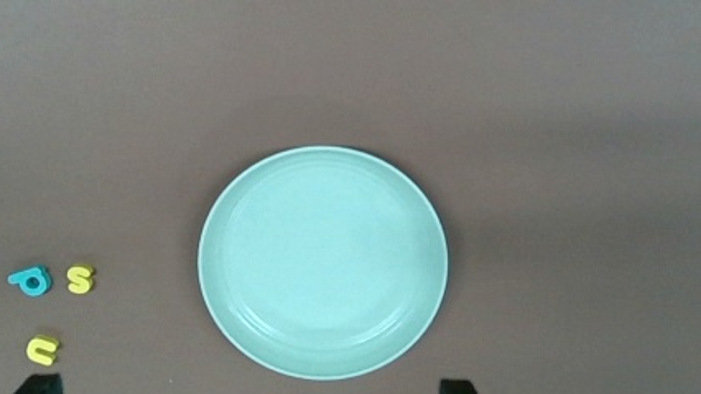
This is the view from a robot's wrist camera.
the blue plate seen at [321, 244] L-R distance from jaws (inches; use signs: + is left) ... -1.3
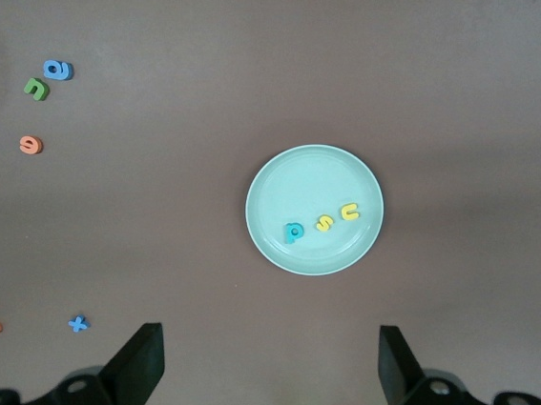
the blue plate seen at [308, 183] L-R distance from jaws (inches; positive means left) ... -1.1
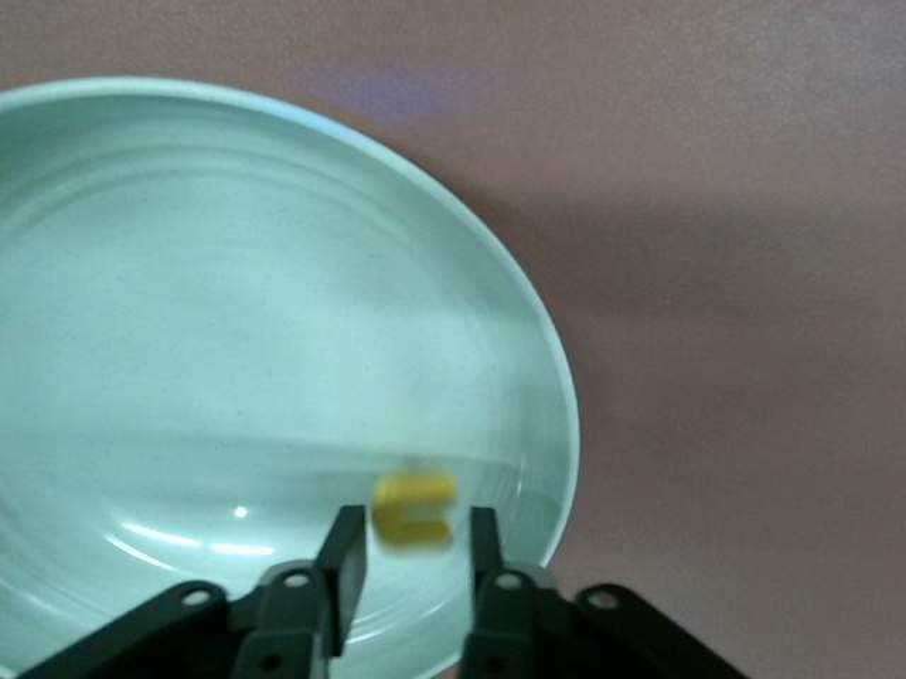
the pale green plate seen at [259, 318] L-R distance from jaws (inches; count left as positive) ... 1.7
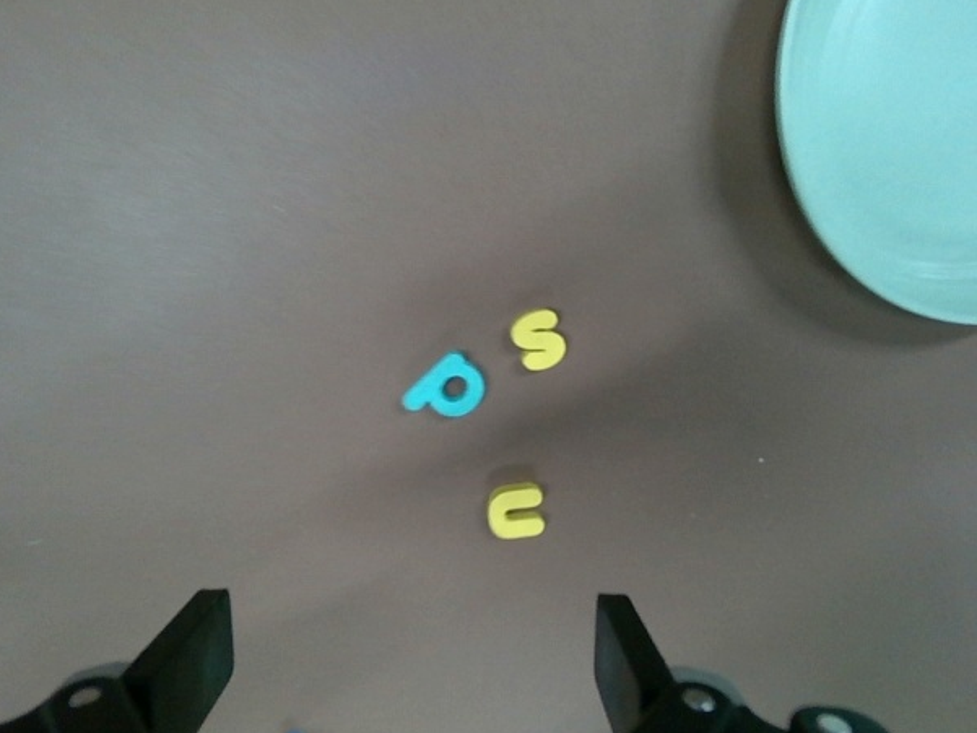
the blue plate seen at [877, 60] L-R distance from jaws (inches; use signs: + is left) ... -6.9
